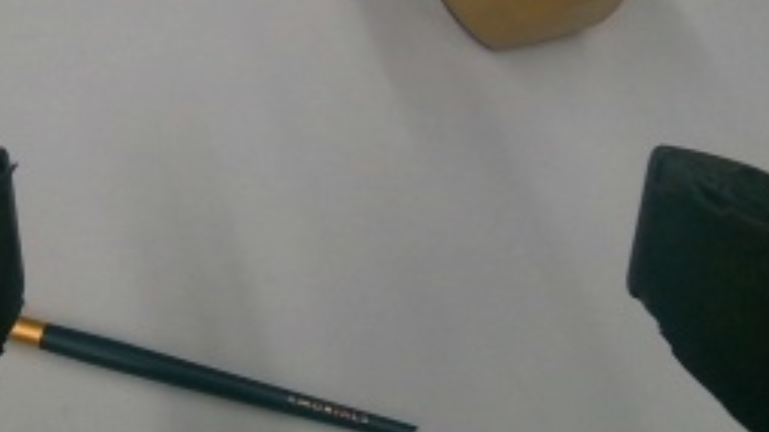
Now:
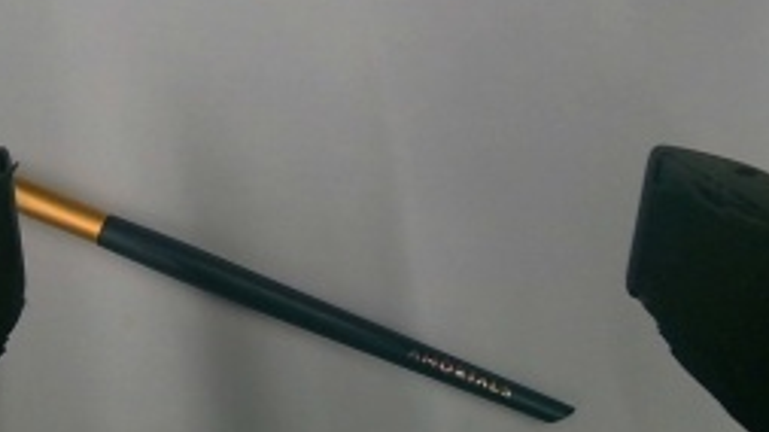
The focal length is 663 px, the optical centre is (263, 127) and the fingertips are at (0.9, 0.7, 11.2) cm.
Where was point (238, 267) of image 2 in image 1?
[155, 352]
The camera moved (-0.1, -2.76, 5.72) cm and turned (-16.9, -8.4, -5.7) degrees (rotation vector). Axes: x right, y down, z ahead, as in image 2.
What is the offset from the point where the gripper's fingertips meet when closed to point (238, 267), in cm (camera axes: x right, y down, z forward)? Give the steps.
Same point in image 1: (155, 352)
Lens distortion: small
Corrected for the turn = (155, 352) rotated by (16.9, 8.4, 5.7) degrees = (246, 141)
Parallax in y = 141 - 267 = -126 px
Pixels from centre = 141 - 127 = 14 px
Depth = (focal length · move down - pixels from centre · move ahead) / parallax = (663 · (-2.76) - 14 · 5.72) / (-126) = (-1829.88 - 80.08) / (-126) = -1909.96 / (-126) = 15.2 cm
Right of the camera = (x - centre x) · depth / focal length = (238 - 263) · 15.2 / 663 = -0.6 cm
Down from the camera = (y - centre y) · depth / focal length = (267 - 127) · 15.2 / 663 = 3.2 cm
Offset = (right, down, depth) - fingertips = (-0.6, 3.2, 15.2) - (0.9, 0.7, 11.2) = (-1.5, 2.5, 4.0) cm
Is that point where the fingertips would close? no
